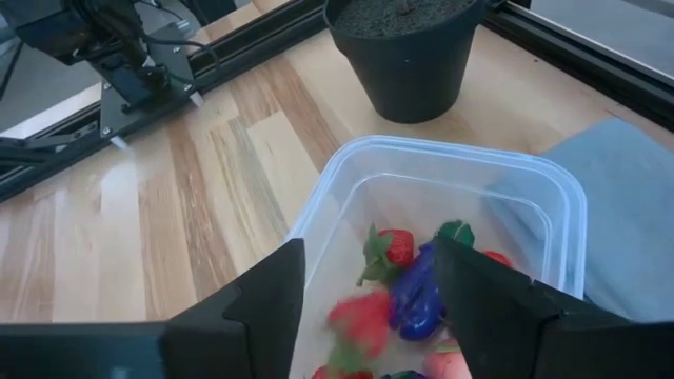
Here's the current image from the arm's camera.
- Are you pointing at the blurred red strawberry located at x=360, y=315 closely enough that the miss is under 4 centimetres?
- nope
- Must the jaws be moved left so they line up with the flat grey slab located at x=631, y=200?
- nope
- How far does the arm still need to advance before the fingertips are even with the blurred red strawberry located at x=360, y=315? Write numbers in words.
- six centimetres
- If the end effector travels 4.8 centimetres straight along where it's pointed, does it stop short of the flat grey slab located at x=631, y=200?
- yep
